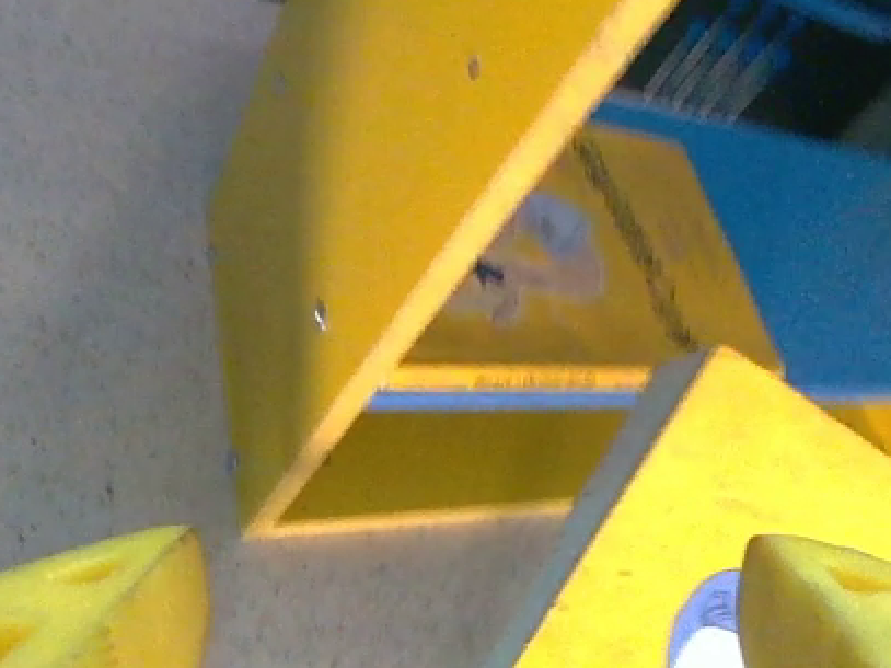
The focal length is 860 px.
Flicking between left and right images of a stereo camera here, which would appear to jump more: the thin yellow book at <614, 268> or the held yellow book at <635, 618>?
A. the thin yellow book
B. the held yellow book
B. the held yellow book
Sharing only one half of the picture, left or right, which half would mostly leave out the thin yellow book at <614, 268>?
A. left
B. right
A. left
